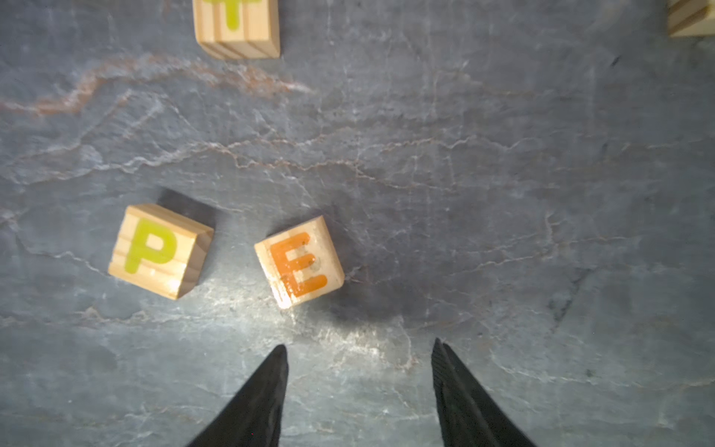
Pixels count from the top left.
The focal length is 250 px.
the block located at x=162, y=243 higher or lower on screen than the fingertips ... higher
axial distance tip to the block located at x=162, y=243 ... 0.025 m
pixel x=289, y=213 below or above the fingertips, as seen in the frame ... above
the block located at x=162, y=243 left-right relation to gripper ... left
